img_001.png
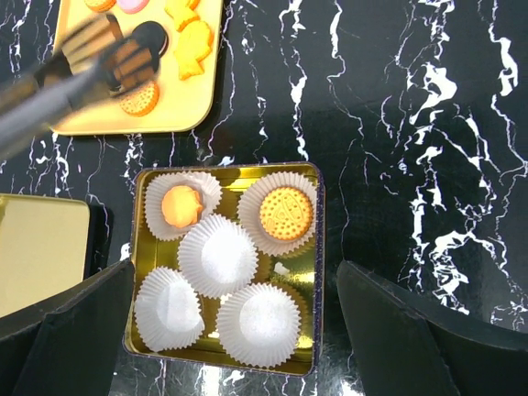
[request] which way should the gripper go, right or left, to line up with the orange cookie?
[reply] left
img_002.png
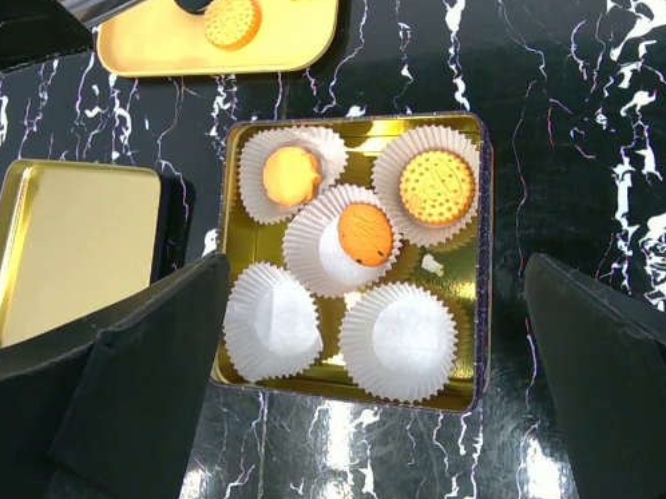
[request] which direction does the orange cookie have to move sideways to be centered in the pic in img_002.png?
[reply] left
